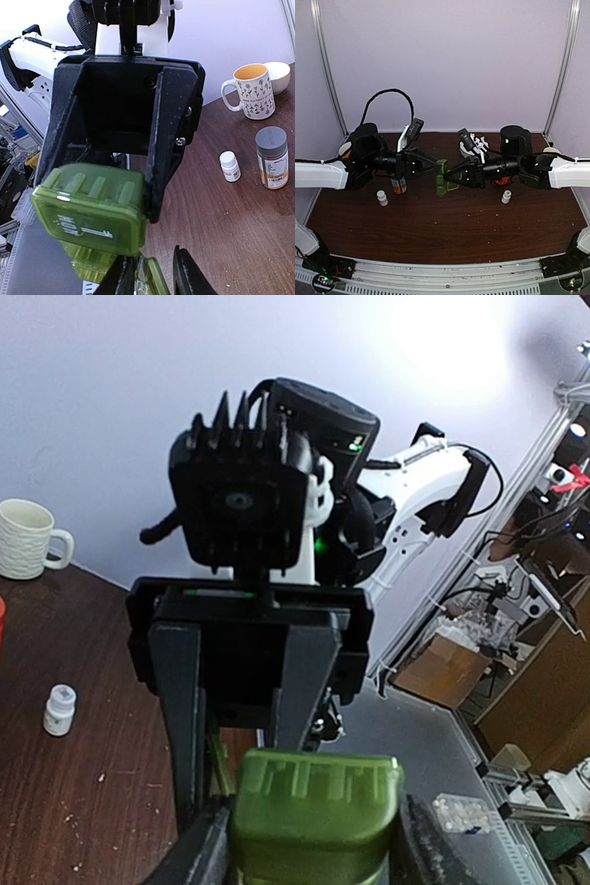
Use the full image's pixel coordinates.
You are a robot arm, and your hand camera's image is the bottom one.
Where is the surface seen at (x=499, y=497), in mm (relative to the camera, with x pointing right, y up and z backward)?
(399, 184, -731)

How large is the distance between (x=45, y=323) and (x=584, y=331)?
990 millimetres

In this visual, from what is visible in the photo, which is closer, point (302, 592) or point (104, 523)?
point (302, 592)

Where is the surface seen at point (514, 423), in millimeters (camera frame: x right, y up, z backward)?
(408, 316, -660)

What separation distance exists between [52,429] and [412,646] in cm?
80.0

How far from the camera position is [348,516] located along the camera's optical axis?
0.852 ft

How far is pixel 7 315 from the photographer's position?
48.3 centimetres

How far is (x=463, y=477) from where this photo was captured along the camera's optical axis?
40.6 centimetres

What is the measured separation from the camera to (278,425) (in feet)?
0.309

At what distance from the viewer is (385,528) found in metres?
0.298

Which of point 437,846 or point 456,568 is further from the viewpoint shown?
point 456,568

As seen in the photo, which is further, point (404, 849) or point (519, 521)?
point (519, 521)

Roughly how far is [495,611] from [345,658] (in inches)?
30.69

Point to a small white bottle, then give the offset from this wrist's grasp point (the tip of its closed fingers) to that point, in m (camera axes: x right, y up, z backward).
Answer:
(59,709), offset (-0.233, -0.058, -0.254)

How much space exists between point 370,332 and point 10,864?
80.0 cm

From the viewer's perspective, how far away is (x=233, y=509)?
0.108 metres

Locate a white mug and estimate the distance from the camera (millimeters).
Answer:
(26, 539), 486 millimeters

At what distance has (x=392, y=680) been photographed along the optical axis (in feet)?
2.831

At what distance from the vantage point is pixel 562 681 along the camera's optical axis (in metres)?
2.380
